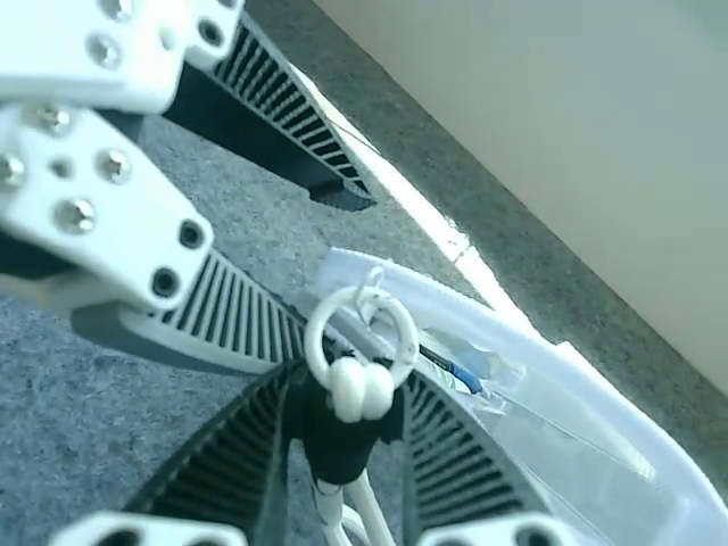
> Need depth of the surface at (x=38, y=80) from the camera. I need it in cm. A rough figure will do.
7
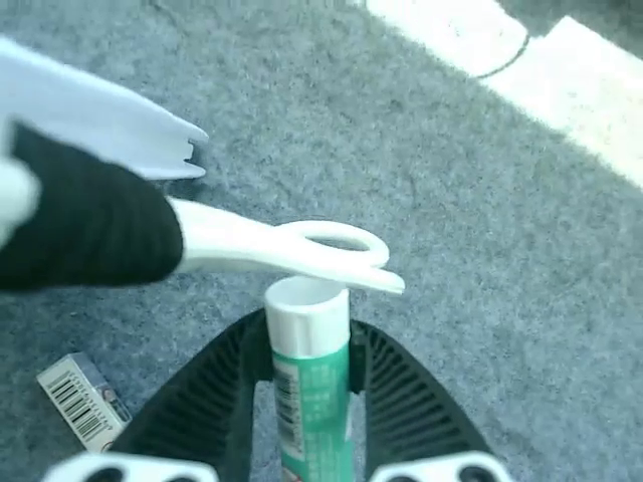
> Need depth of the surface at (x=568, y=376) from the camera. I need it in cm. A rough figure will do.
23
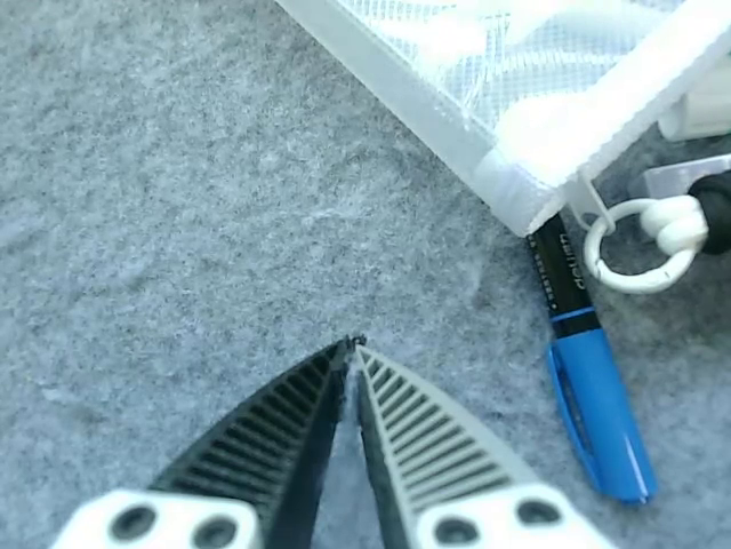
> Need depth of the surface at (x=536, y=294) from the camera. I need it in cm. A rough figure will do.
14
